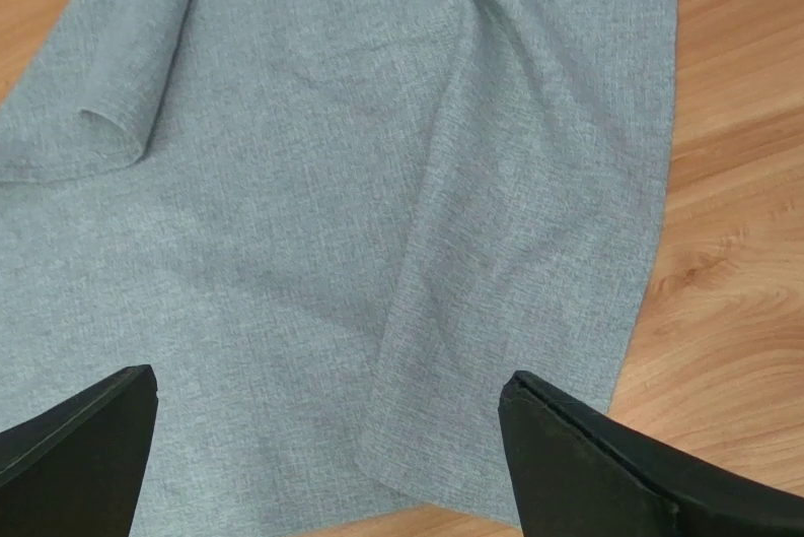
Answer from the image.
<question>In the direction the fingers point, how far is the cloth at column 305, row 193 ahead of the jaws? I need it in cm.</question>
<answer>19.5</answer>
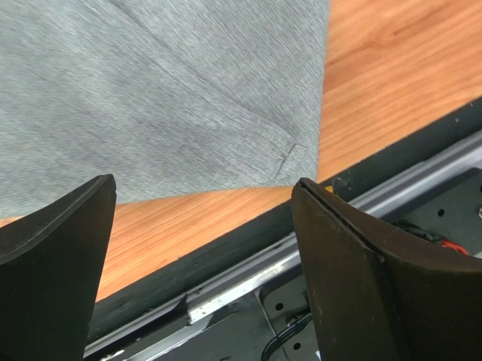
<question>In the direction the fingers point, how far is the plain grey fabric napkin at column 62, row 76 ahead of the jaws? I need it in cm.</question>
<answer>8.0</answer>
